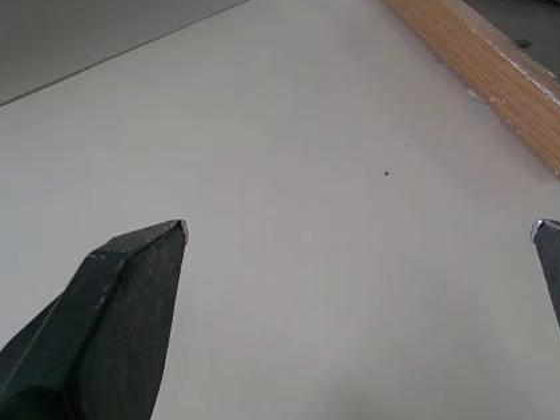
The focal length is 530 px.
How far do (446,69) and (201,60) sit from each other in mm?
100

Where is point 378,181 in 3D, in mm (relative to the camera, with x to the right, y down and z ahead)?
(31, -9, 165)

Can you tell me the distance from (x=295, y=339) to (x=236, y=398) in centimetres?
2.0

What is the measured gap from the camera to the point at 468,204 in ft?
0.517

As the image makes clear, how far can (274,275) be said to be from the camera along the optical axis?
13.7cm

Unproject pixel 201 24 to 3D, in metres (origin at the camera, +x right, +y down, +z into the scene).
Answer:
(-0.034, -0.081, 0.231)

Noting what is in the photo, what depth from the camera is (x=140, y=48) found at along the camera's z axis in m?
0.218

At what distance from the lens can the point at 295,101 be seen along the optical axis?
0.636 ft

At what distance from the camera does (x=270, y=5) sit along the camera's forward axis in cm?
24.4

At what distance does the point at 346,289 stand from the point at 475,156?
0.074m

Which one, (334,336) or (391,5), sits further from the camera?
(391,5)

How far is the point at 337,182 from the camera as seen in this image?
0.165 metres

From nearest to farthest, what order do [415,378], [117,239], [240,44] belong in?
[117,239] → [415,378] → [240,44]

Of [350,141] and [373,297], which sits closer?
[373,297]

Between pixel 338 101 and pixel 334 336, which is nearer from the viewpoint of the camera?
pixel 334 336

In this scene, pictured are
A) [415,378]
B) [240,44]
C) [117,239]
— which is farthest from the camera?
[240,44]

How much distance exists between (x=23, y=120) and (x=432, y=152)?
0.462 ft

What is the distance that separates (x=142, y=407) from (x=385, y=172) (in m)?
0.112

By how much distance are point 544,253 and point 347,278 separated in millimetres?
53

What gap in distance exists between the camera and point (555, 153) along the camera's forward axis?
166 mm

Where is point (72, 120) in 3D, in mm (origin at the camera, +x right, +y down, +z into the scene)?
(-71, -31, 185)

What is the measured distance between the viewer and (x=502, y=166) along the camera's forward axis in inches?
6.71

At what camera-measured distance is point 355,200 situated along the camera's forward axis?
6.25 inches
